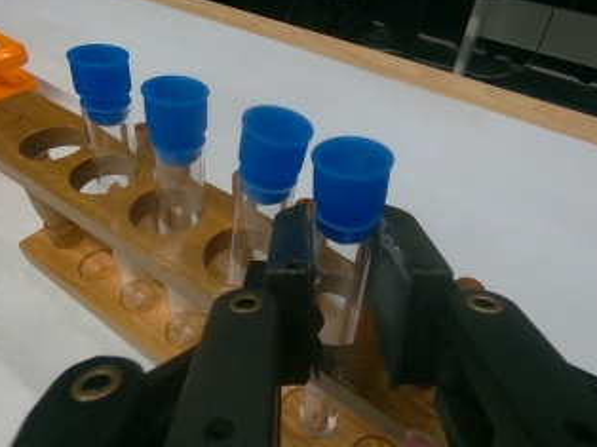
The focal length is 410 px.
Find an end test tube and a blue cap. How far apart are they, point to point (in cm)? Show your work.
End test tube: pixel (276, 130), depth ~ 8.0 cm
Blue cap: pixel (352, 160), depth ~ 7.4 cm
Difference in the image plane ~ 1.5 cm
Depth difference = 8.0 - 7.4 = 0.6 cm
Distance = sqrt(difference in the image plane**2 + depth difference**2) = sqrt(1.5**2 + 0.6**2) = 1.6 cm
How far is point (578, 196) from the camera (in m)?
0.279
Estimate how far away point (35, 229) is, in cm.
23.4
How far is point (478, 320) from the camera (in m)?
0.064
